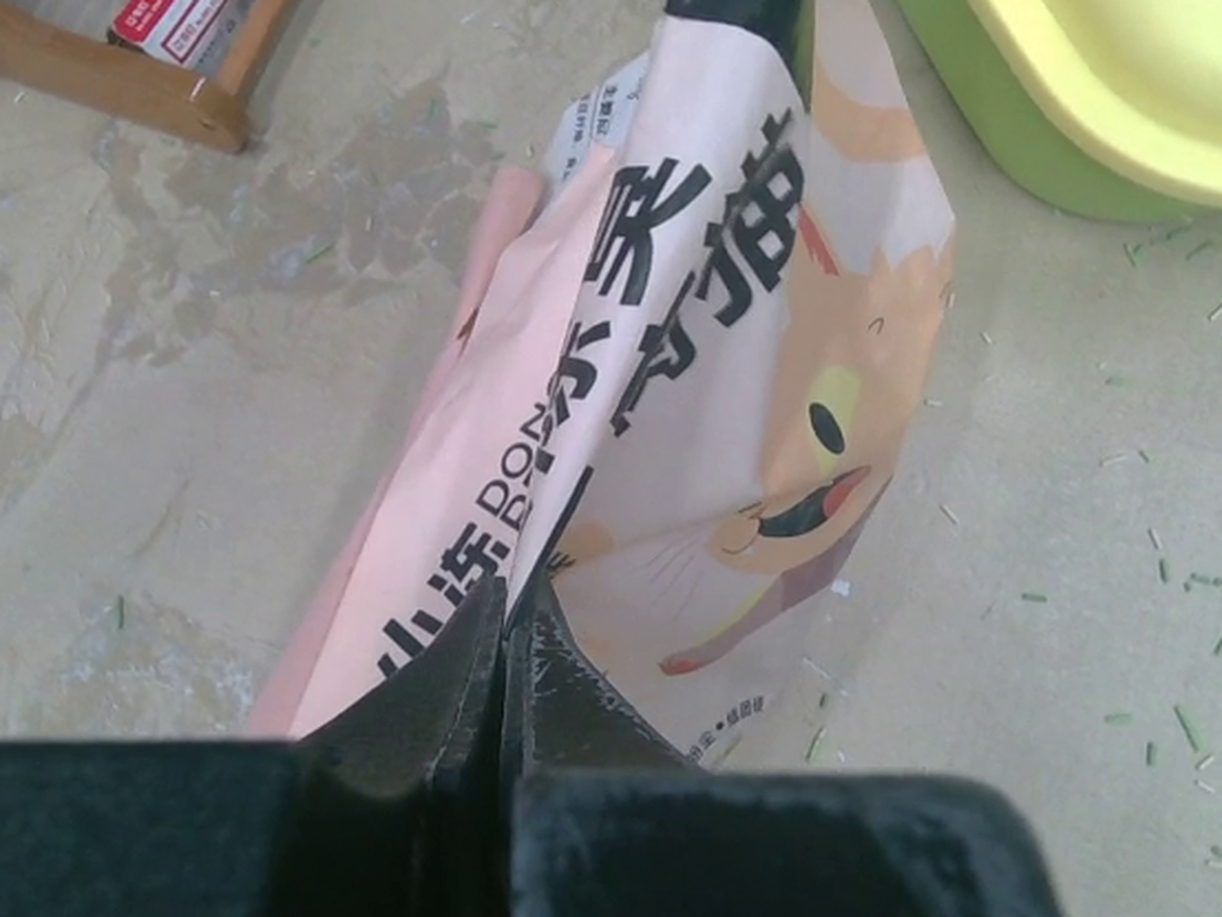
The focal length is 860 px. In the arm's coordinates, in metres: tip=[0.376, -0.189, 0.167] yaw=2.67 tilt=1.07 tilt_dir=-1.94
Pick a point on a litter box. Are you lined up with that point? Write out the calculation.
Litter box: pixel (1092, 45)
Where the gripper would land if it went straight down: (613, 629)
Offset right in the image ≈ 0.137 m
Offset up in the image ≈ 0.143 m
Image right, in the arm's axes = (cos(yaw), sin(yaw)) = (cos(2.67), sin(2.67)) = (-0.891, 0.454)
Image up, in the arm's axes = (-sin(yaw), cos(yaw)) = (-0.454, -0.891)
Move = offset right × image right + offset up × image up = 0.137 × (-0.891, 0.454) + 0.143 × (-0.454, -0.891) = (-0.187, -0.065) m
Target = tip + move = (0.376, -0.189) + (-0.187, -0.065) = (0.189, -0.254) m
Length of the move = √((-0.187)² + (-0.065)²) = 0.198 m
Lined up (within 0.02 m)? 0.198 ≥ 0.02, so no
